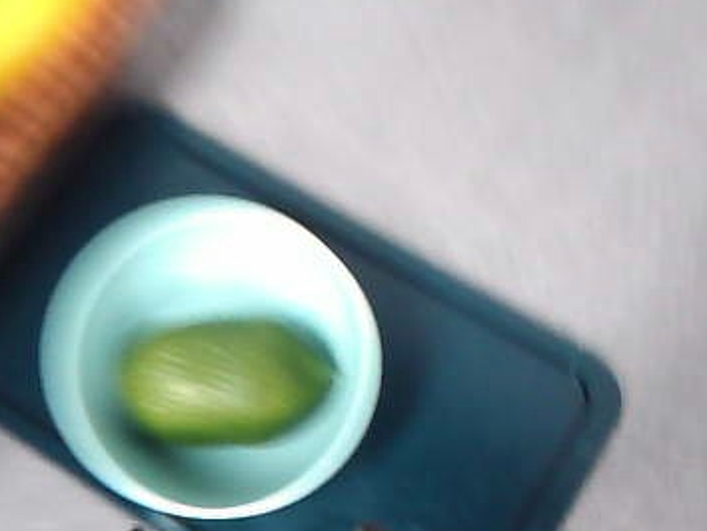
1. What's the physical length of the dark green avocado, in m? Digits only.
0.083
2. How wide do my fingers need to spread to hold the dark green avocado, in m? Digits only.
0.047
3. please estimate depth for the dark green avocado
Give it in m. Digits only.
0.338
